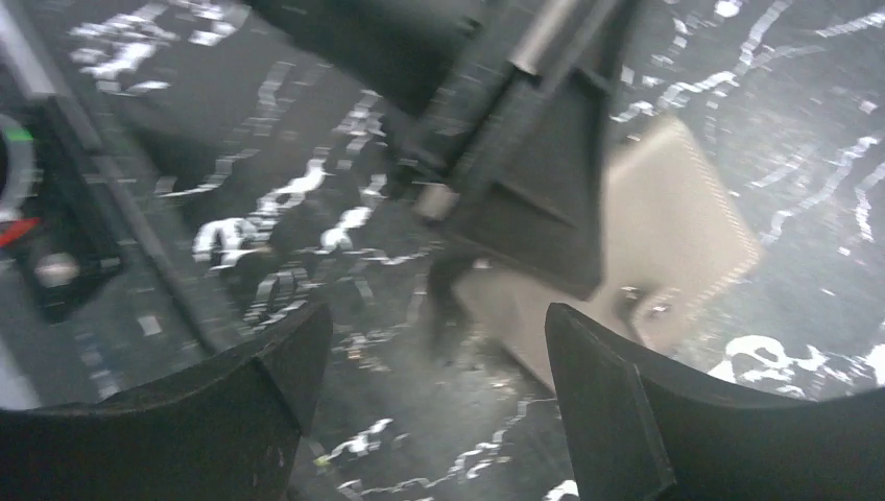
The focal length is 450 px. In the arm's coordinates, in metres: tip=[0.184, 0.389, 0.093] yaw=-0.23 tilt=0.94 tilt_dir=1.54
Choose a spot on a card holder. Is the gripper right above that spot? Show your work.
Card holder: pixel (668, 231)
Spot straight below the gripper: (469, 302)
Gap right in the picture ≈ 0.080 m
Gap up in the picture ≈ 0.029 m
Picture right, in the arm's axes = (cos(yaw), sin(yaw)) = (cos(-0.23), sin(-0.23)) = (0.974, -0.228)
Picture up, in the arm's axes = (-sin(yaw), cos(yaw)) = (0.228, 0.974)
Move = gap right × picture right + gap up × picture up = 0.080 × (0.974, -0.228) + 0.029 × (0.228, 0.974) = (0.085, 0.010) m
Goal = tip + move = (0.184, 0.389) + (0.085, 0.010) = (0.269, 0.399) m
Distance to move = √(0.085² + 0.010²) = 0.086 m
Lined up (within 0.02 m)? 0.086 ≥ 0.02, so no
